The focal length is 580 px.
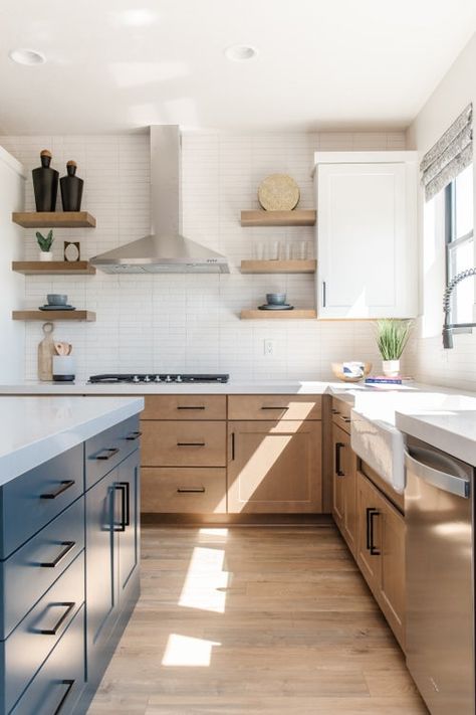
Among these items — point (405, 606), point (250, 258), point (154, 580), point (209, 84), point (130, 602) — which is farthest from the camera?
point (250, 258)

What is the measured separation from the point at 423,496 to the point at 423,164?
2660mm

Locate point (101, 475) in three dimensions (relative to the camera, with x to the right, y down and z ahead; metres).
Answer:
(-0.42, 0.36, 1.80)

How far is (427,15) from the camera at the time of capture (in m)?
2.72

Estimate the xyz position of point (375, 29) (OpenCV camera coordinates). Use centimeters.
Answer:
(67, -161, 285)

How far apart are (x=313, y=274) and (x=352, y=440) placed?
1.91 m

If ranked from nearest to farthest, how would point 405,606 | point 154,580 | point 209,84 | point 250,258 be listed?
point 405,606 → point 154,580 → point 209,84 → point 250,258

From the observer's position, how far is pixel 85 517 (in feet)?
5.31

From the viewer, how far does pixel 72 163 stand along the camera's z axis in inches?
155

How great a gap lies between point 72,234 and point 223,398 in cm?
170

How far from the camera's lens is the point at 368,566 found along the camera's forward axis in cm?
240

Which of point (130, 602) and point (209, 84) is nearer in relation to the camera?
point (130, 602)

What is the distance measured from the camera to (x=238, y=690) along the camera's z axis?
182cm

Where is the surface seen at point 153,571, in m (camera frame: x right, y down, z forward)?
(-0.41, 1.03, 2.79)

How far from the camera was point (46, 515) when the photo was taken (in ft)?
4.20

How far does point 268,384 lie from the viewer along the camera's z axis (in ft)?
11.5

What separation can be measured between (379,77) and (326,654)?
9.76ft

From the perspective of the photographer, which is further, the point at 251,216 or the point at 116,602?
the point at 251,216

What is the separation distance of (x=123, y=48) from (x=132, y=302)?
1655mm

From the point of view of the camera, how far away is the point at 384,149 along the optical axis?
4074mm

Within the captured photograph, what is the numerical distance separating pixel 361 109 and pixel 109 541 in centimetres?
312

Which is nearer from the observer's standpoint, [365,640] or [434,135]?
[365,640]

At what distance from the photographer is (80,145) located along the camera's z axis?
416cm
